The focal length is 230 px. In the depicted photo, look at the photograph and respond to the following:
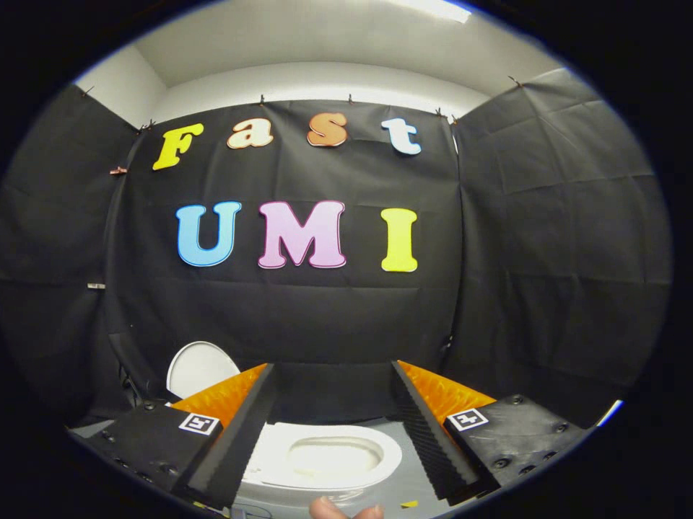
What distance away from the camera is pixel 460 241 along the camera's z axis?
1.040 metres

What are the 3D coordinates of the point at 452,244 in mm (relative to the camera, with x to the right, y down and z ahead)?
(513, -83, 1035)

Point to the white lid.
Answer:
(198,367)

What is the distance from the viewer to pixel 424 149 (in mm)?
1070

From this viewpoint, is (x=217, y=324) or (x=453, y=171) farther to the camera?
(x=453, y=171)

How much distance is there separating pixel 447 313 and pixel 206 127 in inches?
67.90

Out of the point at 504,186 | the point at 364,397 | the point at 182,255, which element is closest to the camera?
the point at 504,186

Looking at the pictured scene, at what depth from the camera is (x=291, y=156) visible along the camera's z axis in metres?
0.982

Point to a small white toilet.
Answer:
[328,458]

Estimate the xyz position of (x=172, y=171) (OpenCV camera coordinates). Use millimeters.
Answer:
(-896, -537, 871)

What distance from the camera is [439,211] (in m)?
1.042

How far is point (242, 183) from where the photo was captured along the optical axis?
940mm

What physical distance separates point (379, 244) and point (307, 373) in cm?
75.7

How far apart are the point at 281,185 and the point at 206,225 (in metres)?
0.405

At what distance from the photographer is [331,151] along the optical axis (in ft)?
3.328

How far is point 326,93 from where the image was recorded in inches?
41.03

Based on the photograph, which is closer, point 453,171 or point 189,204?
point 189,204

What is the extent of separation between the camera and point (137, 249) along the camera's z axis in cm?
81.4

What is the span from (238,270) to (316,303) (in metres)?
0.370
